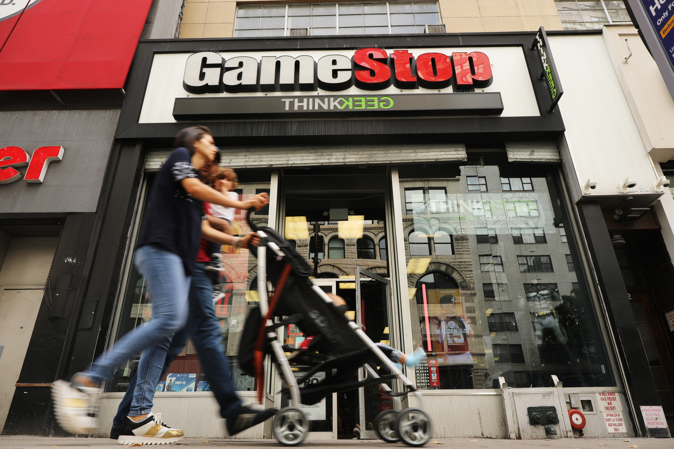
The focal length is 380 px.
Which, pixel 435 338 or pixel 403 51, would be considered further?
pixel 403 51

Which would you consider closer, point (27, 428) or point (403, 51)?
point (27, 428)

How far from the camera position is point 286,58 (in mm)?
7527

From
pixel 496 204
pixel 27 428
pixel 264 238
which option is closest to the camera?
pixel 264 238

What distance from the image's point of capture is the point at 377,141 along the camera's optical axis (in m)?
7.03

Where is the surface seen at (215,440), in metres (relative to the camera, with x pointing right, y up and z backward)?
(-1.55, -2.74, -4.80)

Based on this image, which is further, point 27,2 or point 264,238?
point 27,2

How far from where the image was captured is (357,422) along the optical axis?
6.40 meters

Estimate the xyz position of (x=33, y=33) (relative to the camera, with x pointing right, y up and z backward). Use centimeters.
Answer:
(-624, 393, -777)

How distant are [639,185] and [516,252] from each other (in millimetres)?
2264

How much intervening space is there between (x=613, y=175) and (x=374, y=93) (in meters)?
4.36

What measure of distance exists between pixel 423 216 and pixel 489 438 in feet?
11.7

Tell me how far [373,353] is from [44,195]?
21.7ft

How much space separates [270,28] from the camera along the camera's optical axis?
9.34 m

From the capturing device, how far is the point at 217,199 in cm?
231

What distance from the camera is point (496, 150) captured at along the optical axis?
23.3ft

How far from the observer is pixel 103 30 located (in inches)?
307

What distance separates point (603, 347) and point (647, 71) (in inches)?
207

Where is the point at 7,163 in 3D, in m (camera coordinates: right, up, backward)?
(-5.79, 1.07, -6.65)

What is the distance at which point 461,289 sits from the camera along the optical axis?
6289 mm

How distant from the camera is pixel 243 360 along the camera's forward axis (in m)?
2.62

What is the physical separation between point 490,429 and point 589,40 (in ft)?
24.9

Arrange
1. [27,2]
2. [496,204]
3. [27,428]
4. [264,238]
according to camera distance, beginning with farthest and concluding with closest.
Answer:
[27,2], [496,204], [27,428], [264,238]
